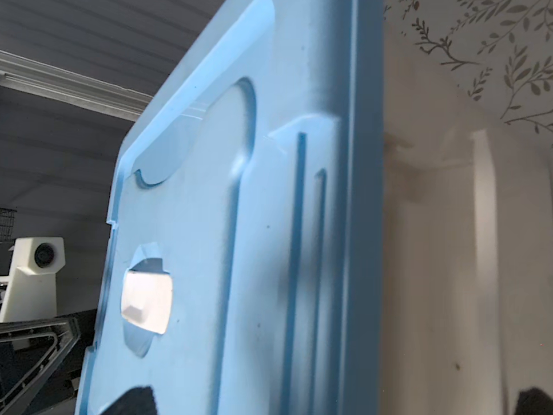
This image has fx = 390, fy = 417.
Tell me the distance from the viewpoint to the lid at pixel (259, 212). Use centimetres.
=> 11.6
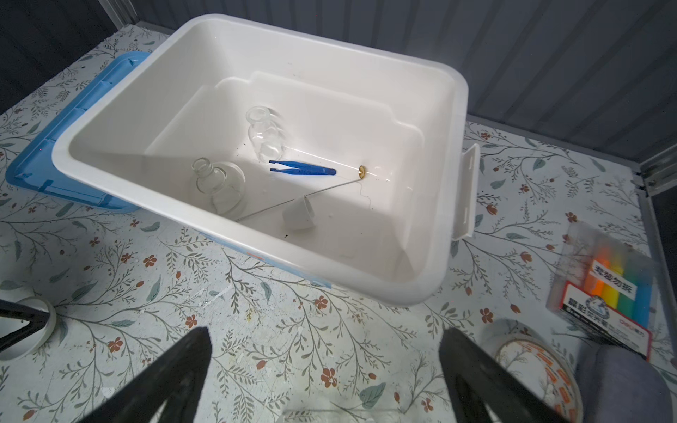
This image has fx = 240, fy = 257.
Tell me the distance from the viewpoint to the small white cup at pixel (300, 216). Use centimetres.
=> 32.2
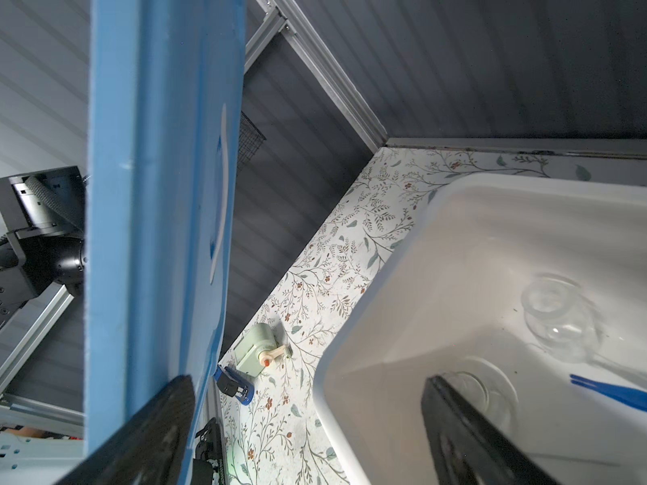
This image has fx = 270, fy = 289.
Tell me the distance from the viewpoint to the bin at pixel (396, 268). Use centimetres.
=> 25.2
